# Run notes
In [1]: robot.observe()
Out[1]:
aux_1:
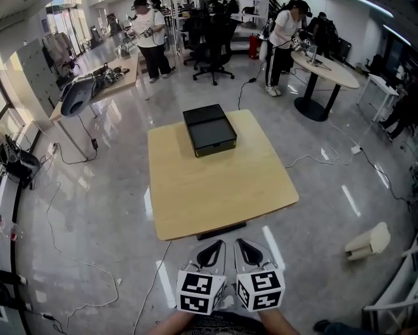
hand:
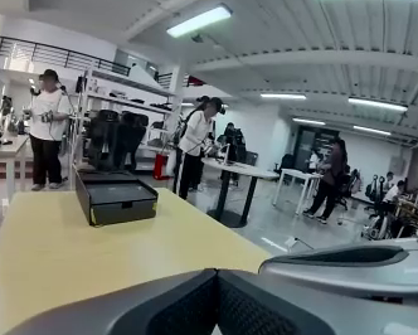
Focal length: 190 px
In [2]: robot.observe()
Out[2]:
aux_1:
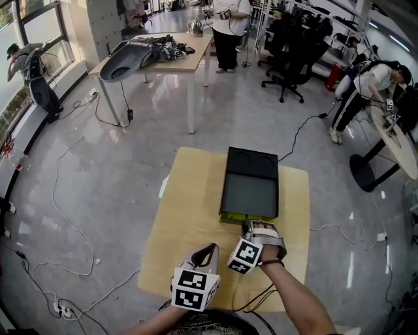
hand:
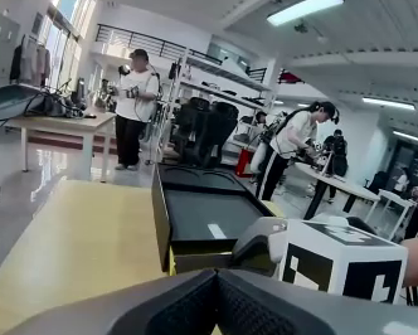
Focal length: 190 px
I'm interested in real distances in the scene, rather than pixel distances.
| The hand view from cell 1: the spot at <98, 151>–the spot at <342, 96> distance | 13.64 meters |
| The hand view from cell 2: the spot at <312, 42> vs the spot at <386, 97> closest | the spot at <312, 42> |
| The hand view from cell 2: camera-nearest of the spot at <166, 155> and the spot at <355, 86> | the spot at <166, 155> |
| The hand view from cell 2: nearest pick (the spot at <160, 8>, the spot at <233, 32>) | the spot at <160, 8> |
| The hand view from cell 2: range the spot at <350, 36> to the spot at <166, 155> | 8.80 meters |
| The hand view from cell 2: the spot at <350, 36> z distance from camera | 5.66 meters |
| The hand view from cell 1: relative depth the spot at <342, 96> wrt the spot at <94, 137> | 4.24 meters |
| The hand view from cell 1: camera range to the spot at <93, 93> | 6.83 meters |
